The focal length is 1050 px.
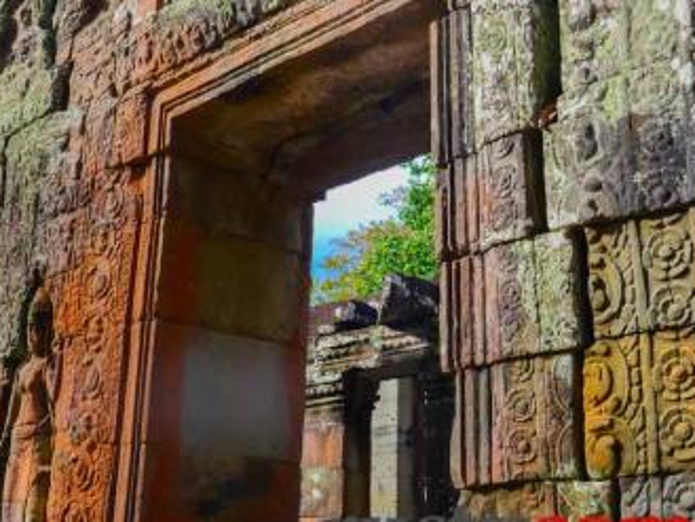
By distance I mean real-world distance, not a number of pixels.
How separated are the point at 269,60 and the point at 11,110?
2.22 m

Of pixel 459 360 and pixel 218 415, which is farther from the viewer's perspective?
pixel 218 415

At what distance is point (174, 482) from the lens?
4.51 metres

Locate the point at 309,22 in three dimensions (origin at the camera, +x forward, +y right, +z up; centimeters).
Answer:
(427, -16, 97)

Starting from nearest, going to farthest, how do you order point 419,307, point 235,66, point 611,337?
point 611,337, point 235,66, point 419,307

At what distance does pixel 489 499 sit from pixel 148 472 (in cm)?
181

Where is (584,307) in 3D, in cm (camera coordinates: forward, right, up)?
(305, 69, -14)

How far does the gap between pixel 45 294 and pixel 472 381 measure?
2724 millimetres

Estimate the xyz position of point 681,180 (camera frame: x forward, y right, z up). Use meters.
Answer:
(2.89, 0.92, 0.22)

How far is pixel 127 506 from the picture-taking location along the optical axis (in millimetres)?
4383

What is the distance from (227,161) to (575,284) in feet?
7.98

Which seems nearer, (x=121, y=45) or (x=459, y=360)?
(x=459, y=360)

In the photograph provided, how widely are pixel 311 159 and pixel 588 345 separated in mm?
2458

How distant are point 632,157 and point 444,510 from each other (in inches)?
347

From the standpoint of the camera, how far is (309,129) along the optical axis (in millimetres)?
4941

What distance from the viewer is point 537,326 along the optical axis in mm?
3127

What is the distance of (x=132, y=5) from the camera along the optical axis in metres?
5.37

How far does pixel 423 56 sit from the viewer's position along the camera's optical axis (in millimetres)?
4277

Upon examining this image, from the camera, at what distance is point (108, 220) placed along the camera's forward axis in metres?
4.97

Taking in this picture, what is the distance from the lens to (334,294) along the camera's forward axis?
23892mm

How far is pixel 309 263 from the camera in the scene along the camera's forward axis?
208 inches

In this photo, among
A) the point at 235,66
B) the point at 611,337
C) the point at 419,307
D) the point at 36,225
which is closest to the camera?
the point at 611,337

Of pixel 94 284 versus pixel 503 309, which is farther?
pixel 94 284
